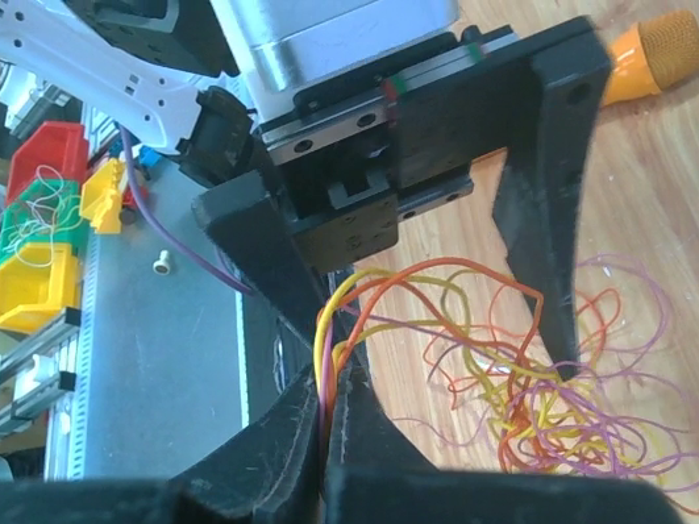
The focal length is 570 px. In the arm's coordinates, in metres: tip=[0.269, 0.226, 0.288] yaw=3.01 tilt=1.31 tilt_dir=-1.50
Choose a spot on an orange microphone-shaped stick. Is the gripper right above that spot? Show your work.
Orange microphone-shaped stick: pixel (658, 53)
Going straight down, the gripper lands at: (609, 464)
Gap right in the image ≈ 0.083 m
Gap up in the image ≈ 0.248 m
Image right, in the arm's axes = (cos(yaw), sin(yaw)) = (cos(3.01), sin(3.01)) = (-0.991, 0.131)
Image up, in the arm's axes = (-sin(yaw), cos(yaw)) = (-0.131, -0.991)
Move = gap right × image right + gap up × image up = 0.083 × (-0.991, 0.131) + 0.248 × (-0.131, -0.991) = (-0.115, -0.235) m
Target = tip + move = (0.269, 0.226) + (-0.115, -0.235) = (0.154, -0.009) m
Distance to move = √((-0.115)² + (-0.235)²) = 0.262 m
Lined up (within 0.02 m)? 0.262 ≥ 0.02, so no
